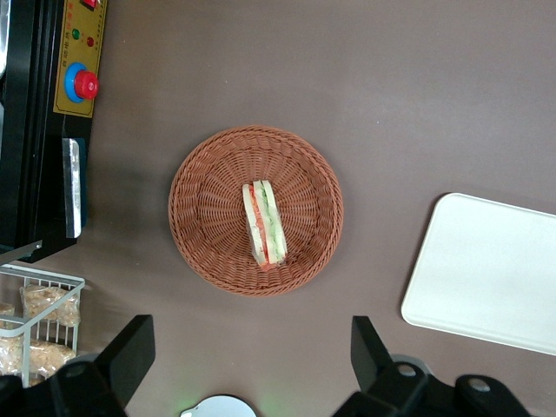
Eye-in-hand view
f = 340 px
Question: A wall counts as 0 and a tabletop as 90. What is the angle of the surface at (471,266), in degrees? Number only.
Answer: 90

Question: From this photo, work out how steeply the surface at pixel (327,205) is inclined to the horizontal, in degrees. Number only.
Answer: 63

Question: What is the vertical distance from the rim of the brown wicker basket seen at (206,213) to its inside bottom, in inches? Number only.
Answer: 1.8

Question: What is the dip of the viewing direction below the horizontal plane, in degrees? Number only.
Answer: 77

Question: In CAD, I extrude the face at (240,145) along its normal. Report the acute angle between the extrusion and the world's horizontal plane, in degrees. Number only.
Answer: 37

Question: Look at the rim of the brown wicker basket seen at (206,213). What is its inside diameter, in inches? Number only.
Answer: 10.8

